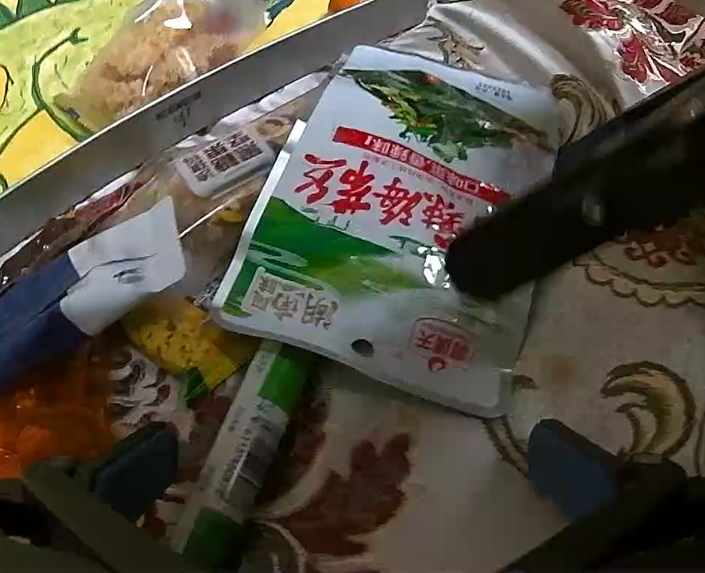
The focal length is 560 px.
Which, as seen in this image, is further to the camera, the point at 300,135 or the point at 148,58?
the point at 148,58

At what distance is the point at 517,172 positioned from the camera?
0.197m

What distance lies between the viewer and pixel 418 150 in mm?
193

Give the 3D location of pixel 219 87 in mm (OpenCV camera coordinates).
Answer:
(-62, -93, 241)

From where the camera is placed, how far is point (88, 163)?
0.714 ft

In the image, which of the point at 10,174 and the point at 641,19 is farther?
the point at 641,19

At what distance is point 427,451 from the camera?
155 millimetres

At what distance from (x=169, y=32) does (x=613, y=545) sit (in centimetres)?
26.7

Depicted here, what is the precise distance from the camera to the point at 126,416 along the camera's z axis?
0.165 m

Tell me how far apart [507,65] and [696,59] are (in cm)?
12.2

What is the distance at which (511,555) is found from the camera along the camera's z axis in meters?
0.130

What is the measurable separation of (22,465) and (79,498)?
7.5 centimetres

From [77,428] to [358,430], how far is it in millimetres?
89

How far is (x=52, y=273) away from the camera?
159 millimetres

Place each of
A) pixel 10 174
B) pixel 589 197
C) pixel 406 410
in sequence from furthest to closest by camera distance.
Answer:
1. pixel 10 174
2. pixel 406 410
3. pixel 589 197

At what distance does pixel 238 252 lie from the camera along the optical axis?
0.177m

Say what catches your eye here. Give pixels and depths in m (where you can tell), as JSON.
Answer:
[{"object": "orange packet", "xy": [37, 425], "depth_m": 0.148}, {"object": "yellow packet", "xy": [186, 336], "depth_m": 0.170}, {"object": "clear bag", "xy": [171, 53]}, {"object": "white-and-green pouch", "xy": [387, 224], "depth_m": 0.180}, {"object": "green stick snack", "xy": [246, 440], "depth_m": 0.150}, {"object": "metal tray", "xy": [141, 135], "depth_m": 0.228}]

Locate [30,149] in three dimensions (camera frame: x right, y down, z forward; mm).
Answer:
(-168, -72, 247)
